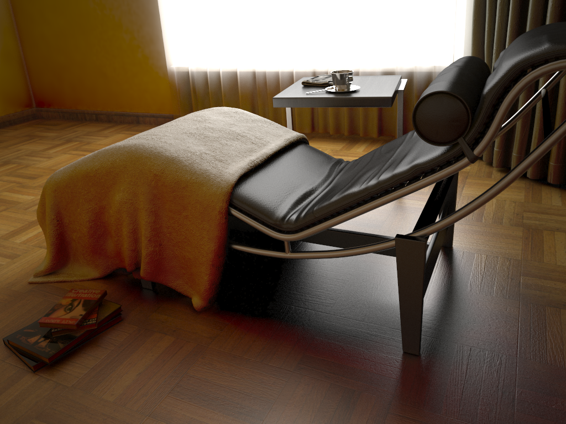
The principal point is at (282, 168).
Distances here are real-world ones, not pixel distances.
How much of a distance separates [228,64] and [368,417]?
2694 mm

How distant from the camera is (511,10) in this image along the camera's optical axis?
88.7 inches

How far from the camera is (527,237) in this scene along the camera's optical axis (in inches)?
72.6

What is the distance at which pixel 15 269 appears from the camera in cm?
188

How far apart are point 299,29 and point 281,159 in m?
1.61

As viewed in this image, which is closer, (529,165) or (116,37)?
(529,165)

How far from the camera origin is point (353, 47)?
9.83 feet

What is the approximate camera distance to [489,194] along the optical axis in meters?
1.09

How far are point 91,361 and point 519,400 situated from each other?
1.10 m

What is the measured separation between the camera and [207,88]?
3566 millimetres

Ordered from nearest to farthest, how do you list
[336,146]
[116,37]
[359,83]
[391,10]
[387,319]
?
[387,319], [359,83], [391,10], [336,146], [116,37]

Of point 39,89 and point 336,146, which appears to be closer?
point 336,146

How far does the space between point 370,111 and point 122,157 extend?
1878 millimetres

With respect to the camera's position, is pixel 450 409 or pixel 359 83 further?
pixel 359 83

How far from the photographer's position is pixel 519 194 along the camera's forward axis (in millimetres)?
2214

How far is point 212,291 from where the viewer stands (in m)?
1.50

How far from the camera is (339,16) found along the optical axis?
2972 millimetres

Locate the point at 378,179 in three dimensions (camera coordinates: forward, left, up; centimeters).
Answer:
(124, -24, -3)

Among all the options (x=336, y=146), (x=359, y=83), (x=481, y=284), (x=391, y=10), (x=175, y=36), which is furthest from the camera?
(x=175, y=36)

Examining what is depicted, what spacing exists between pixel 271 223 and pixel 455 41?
6.04 feet

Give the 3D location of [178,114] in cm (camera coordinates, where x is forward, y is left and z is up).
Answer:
(375, 80, 41)

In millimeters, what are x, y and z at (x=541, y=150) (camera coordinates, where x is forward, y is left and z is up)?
(1016, -539, 37)

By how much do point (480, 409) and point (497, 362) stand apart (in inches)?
6.8
